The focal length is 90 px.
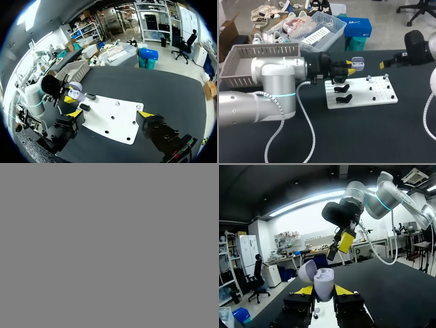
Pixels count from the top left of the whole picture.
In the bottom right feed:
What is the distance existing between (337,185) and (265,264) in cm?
338.6

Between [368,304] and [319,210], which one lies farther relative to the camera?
[319,210]

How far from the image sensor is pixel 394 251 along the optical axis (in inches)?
113.71

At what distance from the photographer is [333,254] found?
0.280 m

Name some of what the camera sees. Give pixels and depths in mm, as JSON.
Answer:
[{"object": "case", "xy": [324, 284], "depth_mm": 90}]

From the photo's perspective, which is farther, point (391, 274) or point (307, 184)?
point (307, 184)

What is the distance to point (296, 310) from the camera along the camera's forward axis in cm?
6.1

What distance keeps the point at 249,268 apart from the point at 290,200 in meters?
2.764

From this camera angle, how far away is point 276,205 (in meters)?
2.856

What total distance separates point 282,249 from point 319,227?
1660 mm

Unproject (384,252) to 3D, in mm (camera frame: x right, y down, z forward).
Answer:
(1869, 192, 2593)

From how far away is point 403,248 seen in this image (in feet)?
8.963

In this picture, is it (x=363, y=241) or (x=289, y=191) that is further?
(x=289, y=191)

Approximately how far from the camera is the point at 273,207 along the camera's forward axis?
9.426 ft

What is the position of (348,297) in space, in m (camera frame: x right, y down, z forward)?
(0.019, 0.046, 0.071)

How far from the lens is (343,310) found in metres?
0.062

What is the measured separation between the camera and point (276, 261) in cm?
266.5

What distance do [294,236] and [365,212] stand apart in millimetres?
2690
